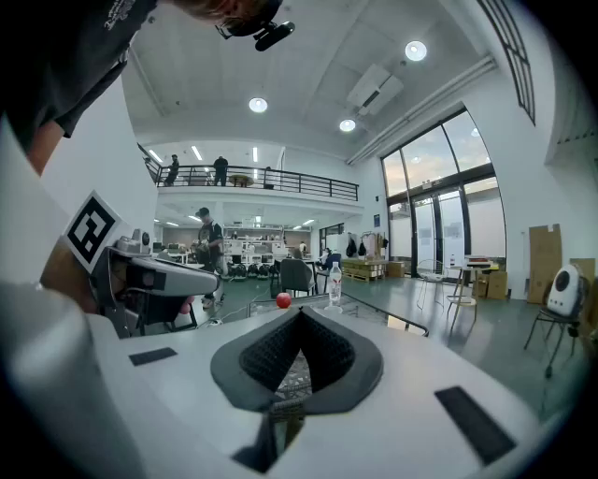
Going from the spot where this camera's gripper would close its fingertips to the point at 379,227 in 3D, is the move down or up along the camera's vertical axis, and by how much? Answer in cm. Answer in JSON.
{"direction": "up", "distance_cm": 42.2}

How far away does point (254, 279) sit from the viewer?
12.648ft

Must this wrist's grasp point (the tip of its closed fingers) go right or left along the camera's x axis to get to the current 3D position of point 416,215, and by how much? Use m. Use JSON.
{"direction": "right", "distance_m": 3.490}

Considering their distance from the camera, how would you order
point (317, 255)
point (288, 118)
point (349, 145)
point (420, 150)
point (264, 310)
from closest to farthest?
point (264, 310), point (420, 150), point (288, 118), point (349, 145), point (317, 255)

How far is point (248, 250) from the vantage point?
433.2 centimetres

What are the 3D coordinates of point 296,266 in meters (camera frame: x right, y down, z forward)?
(-0.052, 0.342, 1.701)

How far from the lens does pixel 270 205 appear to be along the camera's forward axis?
446.4cm

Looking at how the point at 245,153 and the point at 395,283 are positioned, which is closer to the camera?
the point at 395,283

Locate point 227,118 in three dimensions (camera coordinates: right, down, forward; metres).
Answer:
(-2.654, -4.338, 3.846)

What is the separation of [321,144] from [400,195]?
3.61m

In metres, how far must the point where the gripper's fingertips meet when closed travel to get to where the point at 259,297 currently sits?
2.70

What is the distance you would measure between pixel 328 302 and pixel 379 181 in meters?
5.33

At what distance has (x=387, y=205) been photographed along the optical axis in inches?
181.18

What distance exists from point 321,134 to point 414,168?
3.72 metres

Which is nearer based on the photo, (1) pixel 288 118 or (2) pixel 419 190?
(2) pixel 419 190

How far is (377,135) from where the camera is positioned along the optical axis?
3909 millimetres

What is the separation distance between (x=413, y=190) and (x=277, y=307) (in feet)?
16.27

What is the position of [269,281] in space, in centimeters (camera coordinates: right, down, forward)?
(-83.9, 115.0, 364.3)

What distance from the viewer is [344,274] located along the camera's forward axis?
14.929 feet

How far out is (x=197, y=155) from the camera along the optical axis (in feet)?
16.86

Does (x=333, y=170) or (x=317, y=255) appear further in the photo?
(x=317, y=255)

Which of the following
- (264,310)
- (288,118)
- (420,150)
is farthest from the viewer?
(288,118)

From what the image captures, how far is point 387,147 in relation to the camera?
4.05 m

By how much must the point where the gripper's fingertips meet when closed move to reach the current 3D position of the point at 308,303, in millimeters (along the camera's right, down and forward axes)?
(52, 317, 649)

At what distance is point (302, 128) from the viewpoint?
4.68 m

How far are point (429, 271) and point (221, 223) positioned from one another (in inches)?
241.50

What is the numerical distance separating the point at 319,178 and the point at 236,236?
366.2 cm
